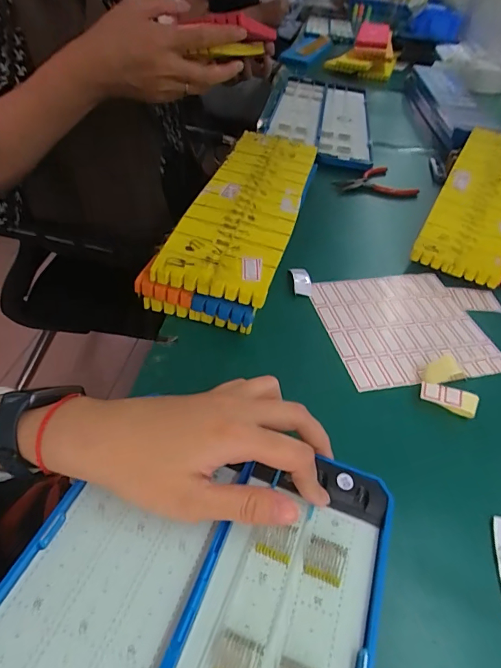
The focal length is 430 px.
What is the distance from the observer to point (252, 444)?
0.228 meters

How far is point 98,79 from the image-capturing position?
0.456 metres

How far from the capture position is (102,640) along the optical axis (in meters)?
0.201

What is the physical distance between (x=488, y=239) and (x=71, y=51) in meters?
0.483

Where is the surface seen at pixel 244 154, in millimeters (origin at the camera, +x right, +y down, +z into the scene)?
(-7, -221, 526)

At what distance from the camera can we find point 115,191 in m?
0.742

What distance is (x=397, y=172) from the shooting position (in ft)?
2.181

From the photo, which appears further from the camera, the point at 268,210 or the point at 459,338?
the point at 268,210

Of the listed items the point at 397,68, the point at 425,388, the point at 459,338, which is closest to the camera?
the point at 425,388

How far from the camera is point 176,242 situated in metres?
0.375

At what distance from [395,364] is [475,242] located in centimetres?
21.2

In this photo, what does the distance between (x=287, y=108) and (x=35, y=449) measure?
787 mm

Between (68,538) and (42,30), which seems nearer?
(68,538)

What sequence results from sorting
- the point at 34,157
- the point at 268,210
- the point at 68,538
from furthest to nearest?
the point at 34,157 > the point at 268,210 > the point at 68,538

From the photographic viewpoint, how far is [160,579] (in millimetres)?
221

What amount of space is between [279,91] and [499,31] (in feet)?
3.129

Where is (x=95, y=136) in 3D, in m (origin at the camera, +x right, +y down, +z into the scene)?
(-0.243, -0.309, 0.670)

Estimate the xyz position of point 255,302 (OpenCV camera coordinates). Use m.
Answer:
(0.004, -0.026, 0.342)

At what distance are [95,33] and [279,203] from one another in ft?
0.825

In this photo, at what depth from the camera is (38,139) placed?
0.484 meters

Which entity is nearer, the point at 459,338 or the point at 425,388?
the point at 425,388

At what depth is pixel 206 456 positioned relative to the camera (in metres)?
0.226

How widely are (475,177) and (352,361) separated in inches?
14.42
